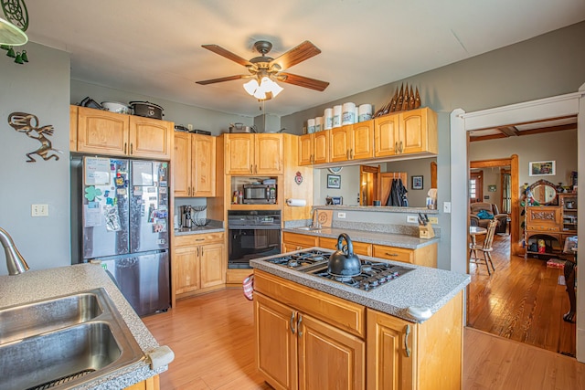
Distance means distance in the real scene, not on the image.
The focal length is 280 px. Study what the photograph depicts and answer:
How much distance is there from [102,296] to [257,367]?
113 centimetres

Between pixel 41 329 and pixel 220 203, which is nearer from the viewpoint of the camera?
pixel 41 329

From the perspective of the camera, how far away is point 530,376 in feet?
6.79

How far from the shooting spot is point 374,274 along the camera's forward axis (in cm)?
156

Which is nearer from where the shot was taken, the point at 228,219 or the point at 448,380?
the point at 448,380

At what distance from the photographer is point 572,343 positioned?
2439 mm

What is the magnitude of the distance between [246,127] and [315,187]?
54.6 inches

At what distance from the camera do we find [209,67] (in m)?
2.96

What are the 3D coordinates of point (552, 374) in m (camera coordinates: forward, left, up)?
(2.09, -1.93, -1.33)

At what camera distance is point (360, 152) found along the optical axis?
132 inches

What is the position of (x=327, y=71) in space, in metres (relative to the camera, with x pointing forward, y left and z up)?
(3.06, -0.38, 1.34)

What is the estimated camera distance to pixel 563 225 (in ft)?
17.3

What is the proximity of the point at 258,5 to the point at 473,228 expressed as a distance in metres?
4.88

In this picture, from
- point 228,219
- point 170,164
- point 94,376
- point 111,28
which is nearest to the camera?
point 94,376

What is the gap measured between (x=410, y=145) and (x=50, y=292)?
9.93ft

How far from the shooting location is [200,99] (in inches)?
157

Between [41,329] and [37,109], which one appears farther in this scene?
[37,109]

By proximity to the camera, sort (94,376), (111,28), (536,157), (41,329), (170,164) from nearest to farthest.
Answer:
1. (94,376)
2. (41,329)
3. (111,28)
4. (170,164)
5. (536,157)

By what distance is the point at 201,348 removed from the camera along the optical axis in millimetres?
2488

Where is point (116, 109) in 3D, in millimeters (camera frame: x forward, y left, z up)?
(3084, 1927, 941)

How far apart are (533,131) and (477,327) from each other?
5.15 metres

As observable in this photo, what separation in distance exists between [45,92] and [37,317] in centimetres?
219

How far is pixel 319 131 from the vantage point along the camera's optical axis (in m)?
3.88
